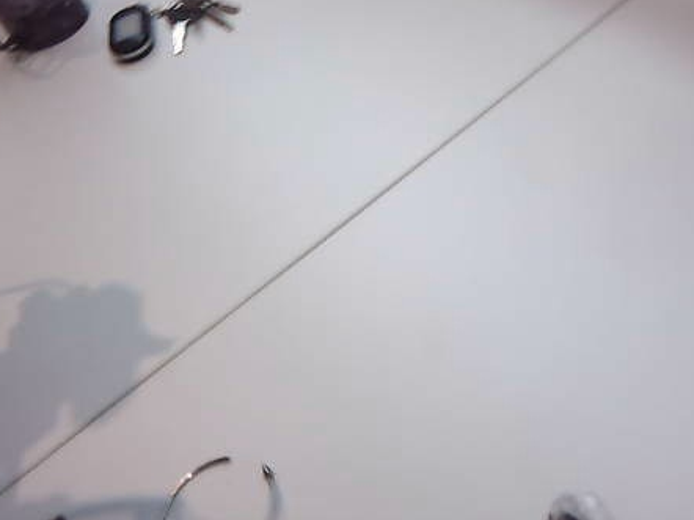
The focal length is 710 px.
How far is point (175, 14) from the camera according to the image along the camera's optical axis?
0.615 m

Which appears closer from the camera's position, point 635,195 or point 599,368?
point 599,368

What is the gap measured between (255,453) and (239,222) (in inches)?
5.99

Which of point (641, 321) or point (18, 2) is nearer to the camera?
point (641, 321)

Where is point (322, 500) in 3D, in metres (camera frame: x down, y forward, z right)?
(0.104, 0.313, -0.010)

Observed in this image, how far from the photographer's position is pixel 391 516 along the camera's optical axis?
0.300m

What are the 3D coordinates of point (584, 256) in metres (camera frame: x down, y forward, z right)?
(-0.002, 0.351, 0.119)

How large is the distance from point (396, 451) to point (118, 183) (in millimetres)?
284

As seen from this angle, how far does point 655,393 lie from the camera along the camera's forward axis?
0.299 m

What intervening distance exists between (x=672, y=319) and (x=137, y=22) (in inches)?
18.90

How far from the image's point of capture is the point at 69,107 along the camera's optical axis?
56.9cm

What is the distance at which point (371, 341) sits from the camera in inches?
14.01

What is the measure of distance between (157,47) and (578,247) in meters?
0.396

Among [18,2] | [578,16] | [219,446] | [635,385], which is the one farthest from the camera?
[18,2]

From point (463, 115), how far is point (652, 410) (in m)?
0.218

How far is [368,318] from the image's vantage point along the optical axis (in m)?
0.365

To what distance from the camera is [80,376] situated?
396 mm

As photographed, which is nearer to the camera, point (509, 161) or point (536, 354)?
point (536, 354)

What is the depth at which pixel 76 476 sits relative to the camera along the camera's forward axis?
14.07 inches

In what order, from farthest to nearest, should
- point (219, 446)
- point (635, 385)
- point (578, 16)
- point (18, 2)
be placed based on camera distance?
point (18, 2) > point (578, 16) > point (219, 446) > point (635, 385)

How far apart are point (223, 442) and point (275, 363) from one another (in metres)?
0.045

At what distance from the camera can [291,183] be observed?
1.461ft

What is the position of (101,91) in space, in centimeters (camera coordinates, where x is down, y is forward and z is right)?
(-13.2, 57.2, -19.3)
